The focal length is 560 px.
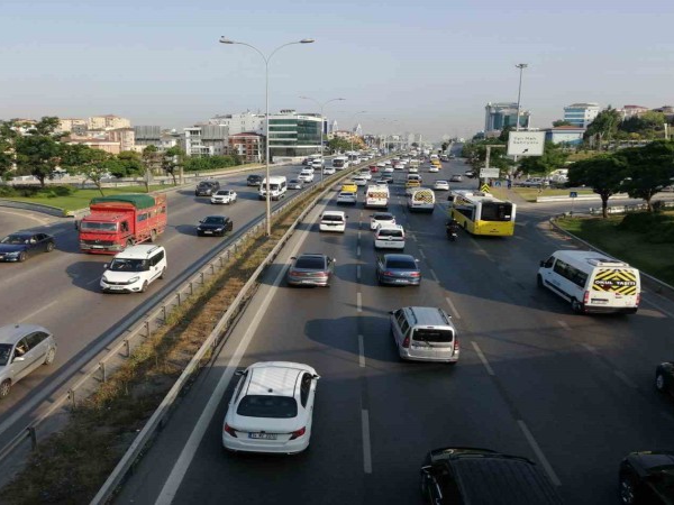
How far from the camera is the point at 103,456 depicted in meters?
10.2

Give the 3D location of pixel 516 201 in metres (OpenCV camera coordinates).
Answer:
(20.27, -5.79, 63.94)

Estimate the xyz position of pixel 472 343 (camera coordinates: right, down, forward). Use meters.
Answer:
(4.29, 2.91, 17.88)

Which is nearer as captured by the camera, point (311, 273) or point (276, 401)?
point (276, 401)

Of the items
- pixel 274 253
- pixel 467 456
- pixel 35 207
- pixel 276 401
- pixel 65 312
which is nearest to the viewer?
pixel 467 456

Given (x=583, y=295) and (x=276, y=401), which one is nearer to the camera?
(x=276, y=401)

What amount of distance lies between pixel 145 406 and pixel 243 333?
18.5 ft

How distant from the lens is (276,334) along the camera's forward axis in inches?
699

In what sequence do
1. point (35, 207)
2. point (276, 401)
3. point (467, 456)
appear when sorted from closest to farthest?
1. point (467, 456)
2. point (276, 401)
3. point (35, 207)

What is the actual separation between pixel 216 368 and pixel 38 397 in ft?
14.2

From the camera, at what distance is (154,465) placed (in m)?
10.2

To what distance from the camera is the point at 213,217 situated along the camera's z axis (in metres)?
36.6

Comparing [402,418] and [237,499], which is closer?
[237,499]

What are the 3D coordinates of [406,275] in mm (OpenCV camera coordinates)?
(2950, 989, 24000)

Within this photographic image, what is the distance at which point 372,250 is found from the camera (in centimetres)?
3249

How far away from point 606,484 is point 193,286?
16664 mm

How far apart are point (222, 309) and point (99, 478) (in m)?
10.4

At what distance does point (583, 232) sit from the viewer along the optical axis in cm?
4260

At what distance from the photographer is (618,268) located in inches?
824

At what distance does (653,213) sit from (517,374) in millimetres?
33294

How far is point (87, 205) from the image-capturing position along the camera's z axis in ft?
159

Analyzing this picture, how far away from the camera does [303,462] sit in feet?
34.6

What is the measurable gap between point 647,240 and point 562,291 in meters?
18.4
